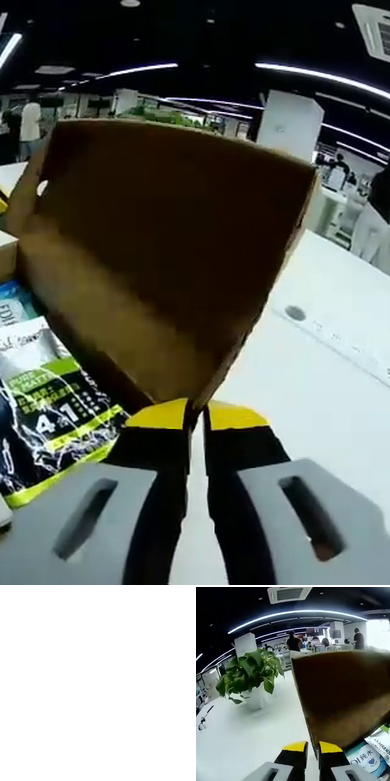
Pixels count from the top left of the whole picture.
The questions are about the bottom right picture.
[request] In this picture, how far from the camera is the point at [312, 777]? A rough figure will do.
[reply] 14 cm.
[request] In this picture, how far from the camera is the point at [304, 624]? A rough figure will do.
[reply] 522 cm.
[request] In this picture, how far from the camera is the white counter at pixel [241, 738]? A rough figure will do.
[reply] 31 cm.
